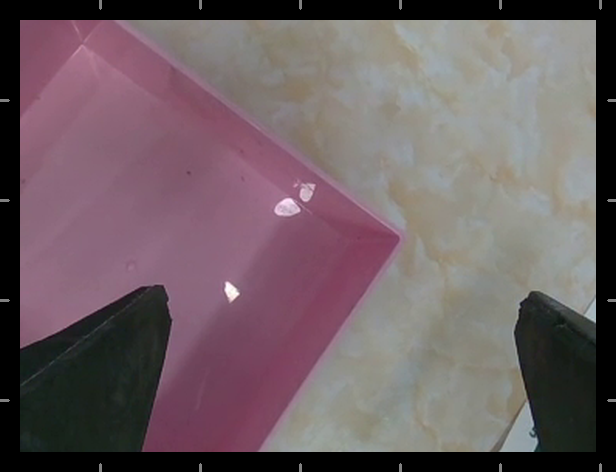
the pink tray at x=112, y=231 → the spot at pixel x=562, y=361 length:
21.9 centimetres
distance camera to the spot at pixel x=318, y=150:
30.8 centimetres
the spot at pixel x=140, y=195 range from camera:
28.5 centimetres
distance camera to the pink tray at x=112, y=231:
28.2 centimetres
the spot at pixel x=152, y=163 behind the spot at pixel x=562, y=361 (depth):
17.2 centimetres
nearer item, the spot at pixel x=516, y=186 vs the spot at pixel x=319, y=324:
the spot at pixel x=319, y=324
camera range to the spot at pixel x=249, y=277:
29.5 centimetres
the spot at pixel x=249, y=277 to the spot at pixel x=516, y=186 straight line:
15.6 centimetres
